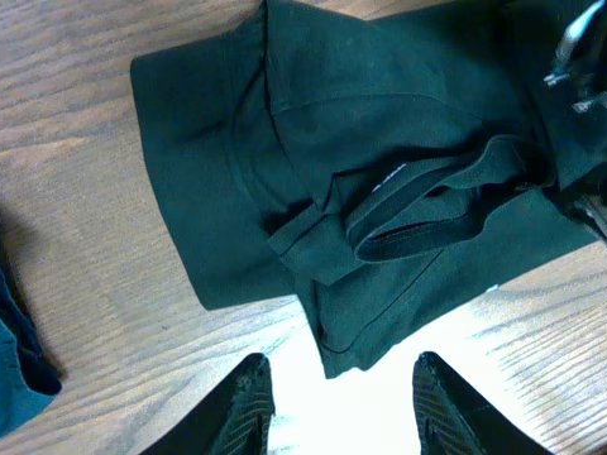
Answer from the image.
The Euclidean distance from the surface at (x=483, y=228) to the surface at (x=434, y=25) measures 153 mm.
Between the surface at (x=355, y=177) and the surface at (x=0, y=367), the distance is 255 mm.
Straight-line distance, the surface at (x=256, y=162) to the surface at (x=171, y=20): 119 mm.
